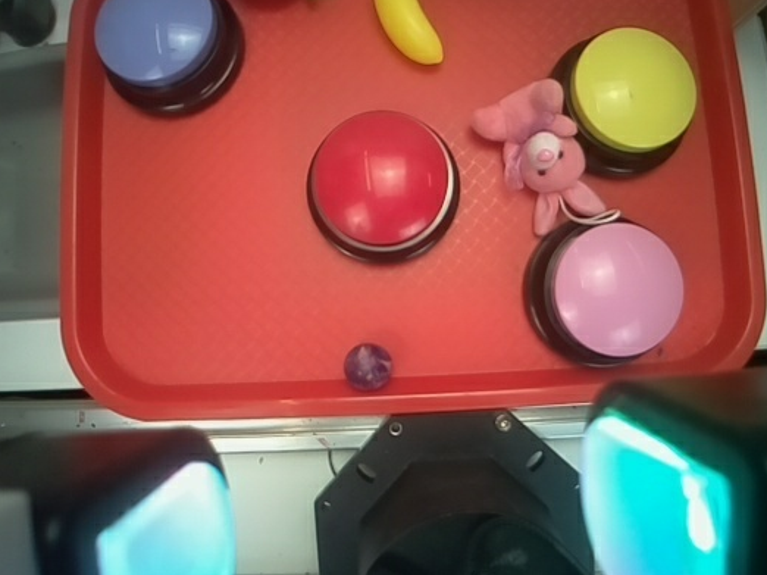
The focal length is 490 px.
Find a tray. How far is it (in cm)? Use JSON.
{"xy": [209, 305], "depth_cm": 28.6}
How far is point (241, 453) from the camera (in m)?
0.28
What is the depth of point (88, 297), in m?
0.27
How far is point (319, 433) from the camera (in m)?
0.29
